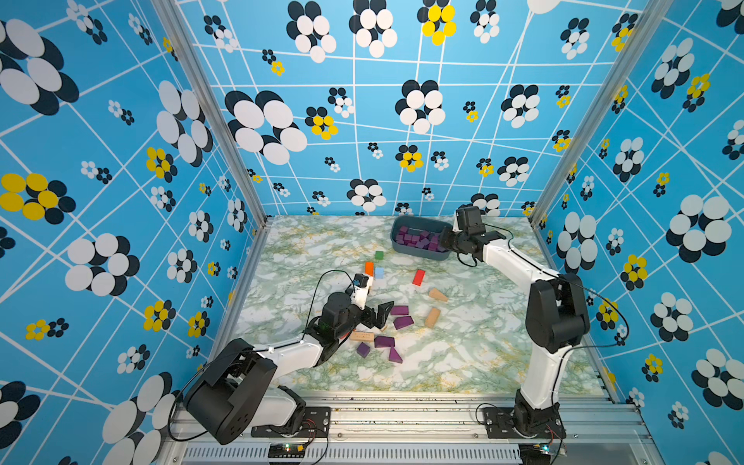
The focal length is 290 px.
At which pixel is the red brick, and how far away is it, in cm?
(419, 274), 104.9 cm
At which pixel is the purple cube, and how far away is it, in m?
(363, 350), 0.863 m
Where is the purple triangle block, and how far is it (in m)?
(394, 356), 0.845 m
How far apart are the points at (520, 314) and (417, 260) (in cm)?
39.4
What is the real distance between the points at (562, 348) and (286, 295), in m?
0.820
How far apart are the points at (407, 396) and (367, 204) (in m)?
0.741
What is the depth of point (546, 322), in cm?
51.1
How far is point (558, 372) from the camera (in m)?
0.580
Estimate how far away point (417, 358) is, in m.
0.863
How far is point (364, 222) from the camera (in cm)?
122.8
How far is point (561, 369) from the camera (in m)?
0.578
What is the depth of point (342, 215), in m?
1.236
